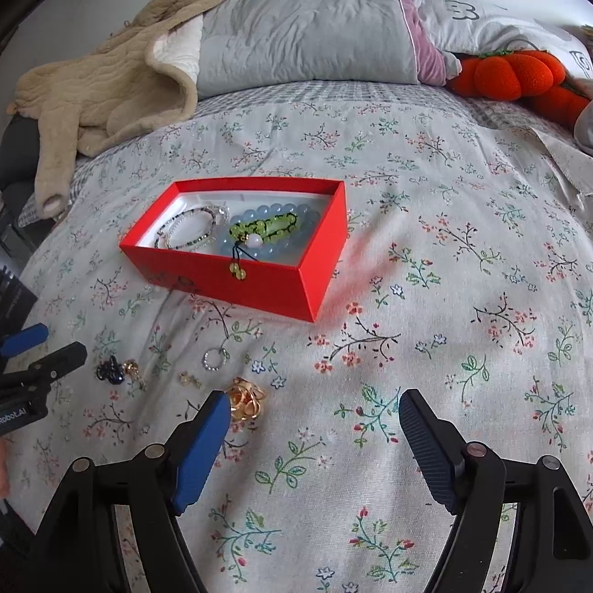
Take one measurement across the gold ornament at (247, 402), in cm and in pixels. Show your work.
Physical span ≈ 2.6 cm
Opposite edges: (244, 379), (250, 420)
Span in the image = √((250 − 244)² + (420 − 379)²) = 41 px
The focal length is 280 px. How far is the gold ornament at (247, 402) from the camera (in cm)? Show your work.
Distance = focal length × physical span ÷ span in the image = 280 × 2.6 ÷ 41 = 17.8 cm
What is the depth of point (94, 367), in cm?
20.3
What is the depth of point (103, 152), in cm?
52.9
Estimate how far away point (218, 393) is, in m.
0.105
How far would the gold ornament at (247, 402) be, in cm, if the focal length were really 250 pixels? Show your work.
Distance = focal length × physical span ÷ span in the image = 250 × 2.6 ÷ 41 = 15.9 cm
